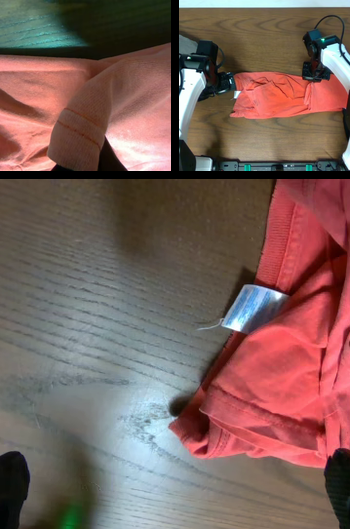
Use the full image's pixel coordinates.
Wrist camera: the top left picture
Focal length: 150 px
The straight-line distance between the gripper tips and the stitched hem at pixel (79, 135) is 2 centimetres.
